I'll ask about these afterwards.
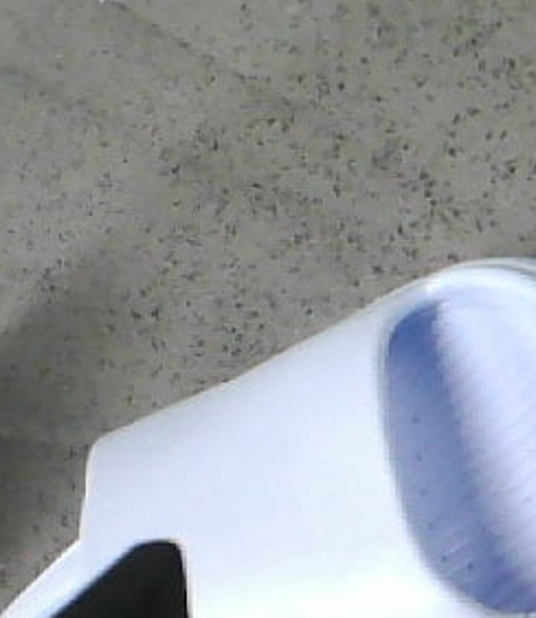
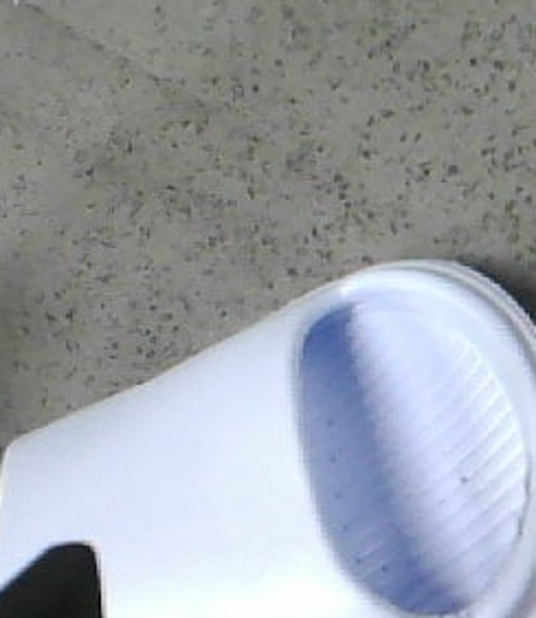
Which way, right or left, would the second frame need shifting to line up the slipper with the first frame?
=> right
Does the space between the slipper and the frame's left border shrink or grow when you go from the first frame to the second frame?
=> shrink
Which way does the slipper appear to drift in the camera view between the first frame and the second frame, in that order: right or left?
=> left
